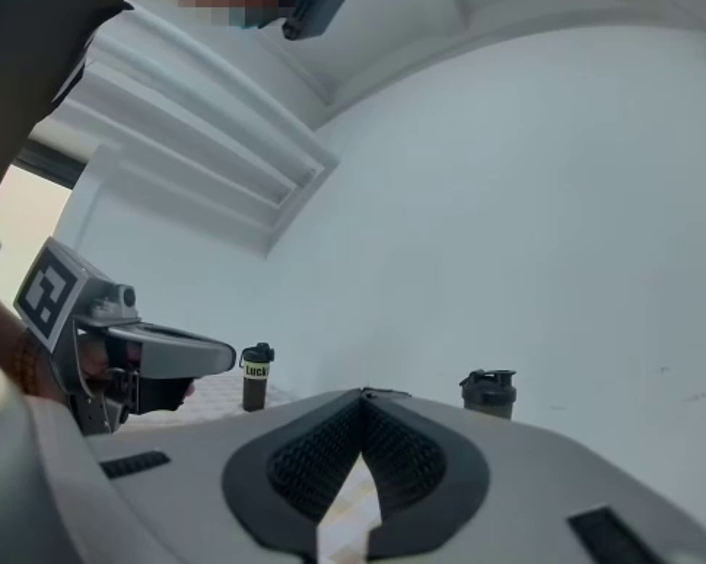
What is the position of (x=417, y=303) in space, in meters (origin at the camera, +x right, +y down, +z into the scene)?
(0.185, 0.063, 0.610)

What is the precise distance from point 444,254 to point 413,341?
0.864 feet

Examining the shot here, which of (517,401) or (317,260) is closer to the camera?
(517,401)

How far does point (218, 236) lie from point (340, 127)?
36.96 inches

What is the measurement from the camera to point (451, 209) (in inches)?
24.02

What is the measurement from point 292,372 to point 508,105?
51.97 inches

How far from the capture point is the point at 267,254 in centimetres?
126.8

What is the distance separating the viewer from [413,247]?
66.4cm

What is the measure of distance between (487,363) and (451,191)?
1.670 ft

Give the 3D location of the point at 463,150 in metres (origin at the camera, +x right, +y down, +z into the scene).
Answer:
(0.365, -0.442, 0.625)

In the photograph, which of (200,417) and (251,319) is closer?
(200,417)

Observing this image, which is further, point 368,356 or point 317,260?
point 317,260

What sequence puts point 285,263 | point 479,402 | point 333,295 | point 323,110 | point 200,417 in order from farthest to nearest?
1. point 323,110
2. point 285,263
3. point 333,295
4. point 200,417
5. point 479,402

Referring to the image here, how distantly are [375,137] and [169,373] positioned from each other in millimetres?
1117

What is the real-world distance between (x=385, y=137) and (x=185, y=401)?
4.136ft

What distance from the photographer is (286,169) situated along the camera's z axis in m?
1.13

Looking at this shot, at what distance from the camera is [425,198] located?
2.224 feet

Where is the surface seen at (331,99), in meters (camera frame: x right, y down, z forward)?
(-0.201, -1.619, 1.628)

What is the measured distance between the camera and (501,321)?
458 mm

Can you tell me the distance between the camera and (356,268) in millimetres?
790

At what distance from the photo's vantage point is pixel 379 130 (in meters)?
0.92

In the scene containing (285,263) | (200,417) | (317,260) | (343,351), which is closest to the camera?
(200,417)

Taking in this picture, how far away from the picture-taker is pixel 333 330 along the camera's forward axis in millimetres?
789
